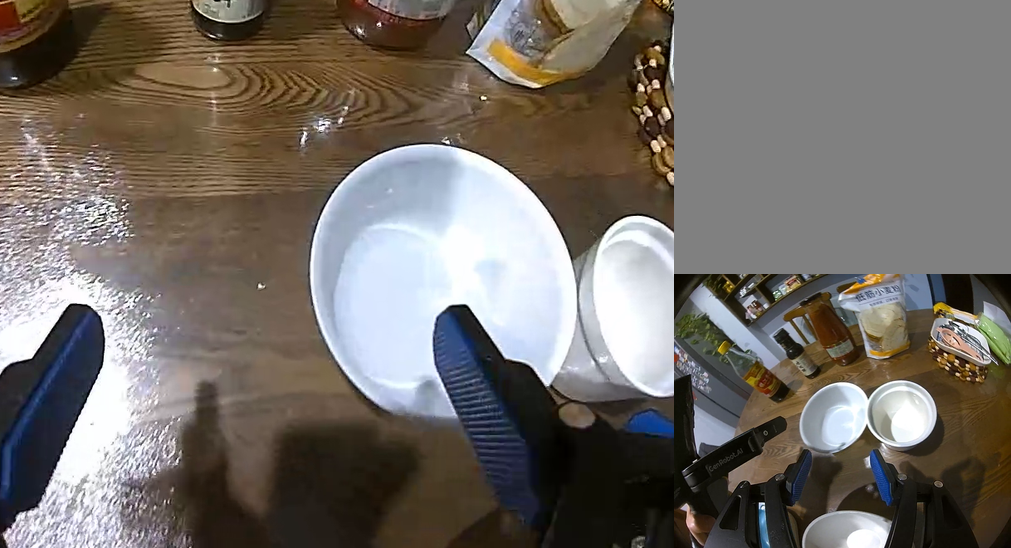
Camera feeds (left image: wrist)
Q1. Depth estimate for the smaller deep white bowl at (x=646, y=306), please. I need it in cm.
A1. The smaller deep white bowl at (x=646, y=306) sits about 23.0 centimetres away.

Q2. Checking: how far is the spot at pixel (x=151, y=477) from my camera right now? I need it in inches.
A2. It's roughly 7.3 inches from the lens.

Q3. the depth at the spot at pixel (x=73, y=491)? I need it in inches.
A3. About 6.9 inches.

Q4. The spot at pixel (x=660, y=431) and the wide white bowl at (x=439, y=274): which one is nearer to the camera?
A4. Should be the spot at pixel (x=660, y=431).

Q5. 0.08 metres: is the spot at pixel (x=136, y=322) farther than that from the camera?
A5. Yep

